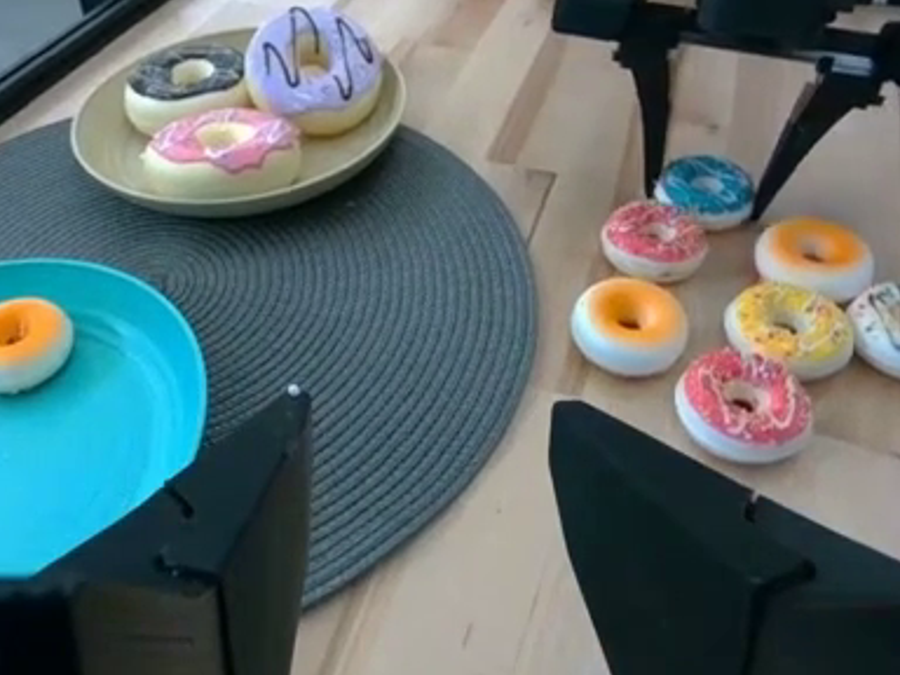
Seen from the camera, to align the gripper with the blue donut, should I move the blue donut left or right?
Left

If this photo were flipped vertically, which side would the beige plate at column 108, row 139 be on, right or left?
Left

From the camera's view, to which side is the blue donut displaced from the gripper, right or left?
Right

Which side of the frame should the arm head for if it wants to touch the beige plate at column 108, row 139: right or left?
Left

